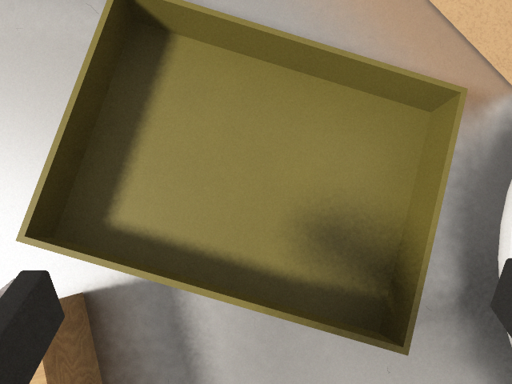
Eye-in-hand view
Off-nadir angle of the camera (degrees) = 9
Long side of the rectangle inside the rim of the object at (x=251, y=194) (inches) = 5.7
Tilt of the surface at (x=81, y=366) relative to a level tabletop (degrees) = 90
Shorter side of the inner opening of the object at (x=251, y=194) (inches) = 4.1
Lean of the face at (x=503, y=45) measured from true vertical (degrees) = 0
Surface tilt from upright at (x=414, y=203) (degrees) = 0
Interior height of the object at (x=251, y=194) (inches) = 1.0
